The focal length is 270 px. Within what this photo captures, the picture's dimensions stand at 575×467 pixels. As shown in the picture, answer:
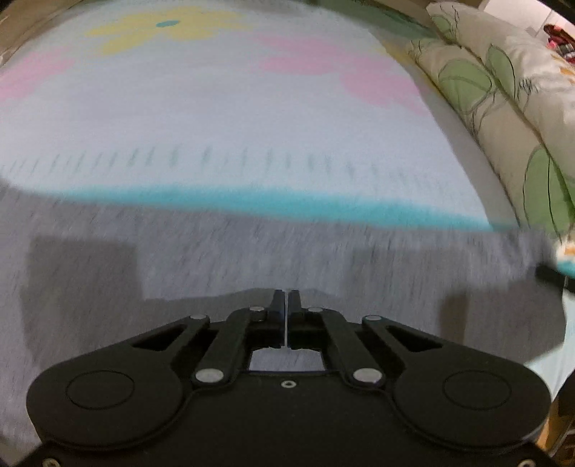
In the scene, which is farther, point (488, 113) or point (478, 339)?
point (488, 113)

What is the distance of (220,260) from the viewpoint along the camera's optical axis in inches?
5.81

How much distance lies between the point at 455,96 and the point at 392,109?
0.242 metres

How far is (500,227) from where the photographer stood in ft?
0.809

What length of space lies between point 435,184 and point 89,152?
0.311 m

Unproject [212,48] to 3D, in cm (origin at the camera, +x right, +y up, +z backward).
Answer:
(-10.1, 24.8, -26.2)

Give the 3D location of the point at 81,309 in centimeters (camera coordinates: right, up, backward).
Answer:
(-11.6, -3.6, -11.1)

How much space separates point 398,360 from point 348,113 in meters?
0.249

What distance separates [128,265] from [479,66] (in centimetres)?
59.2

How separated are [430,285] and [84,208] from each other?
9.63 inches

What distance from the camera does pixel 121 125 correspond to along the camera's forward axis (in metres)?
0.169

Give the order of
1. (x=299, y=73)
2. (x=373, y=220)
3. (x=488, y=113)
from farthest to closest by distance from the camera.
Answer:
(x=488, y=113) → (x=299, y=73) → (x=373, y=220)

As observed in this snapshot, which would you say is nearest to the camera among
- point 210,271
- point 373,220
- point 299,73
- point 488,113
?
point 210,271

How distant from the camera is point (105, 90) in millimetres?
186

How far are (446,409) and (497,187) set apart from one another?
1.231ft

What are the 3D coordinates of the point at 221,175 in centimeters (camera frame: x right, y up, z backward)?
(-4.8, 4.7, -17.4)

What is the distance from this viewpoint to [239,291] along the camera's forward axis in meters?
0.143

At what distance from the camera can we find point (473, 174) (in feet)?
0.918

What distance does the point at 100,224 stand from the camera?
0.443 feet

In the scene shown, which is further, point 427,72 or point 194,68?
point 427,72

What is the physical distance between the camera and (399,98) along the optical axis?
308mm

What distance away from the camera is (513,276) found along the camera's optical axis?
0.672 ft
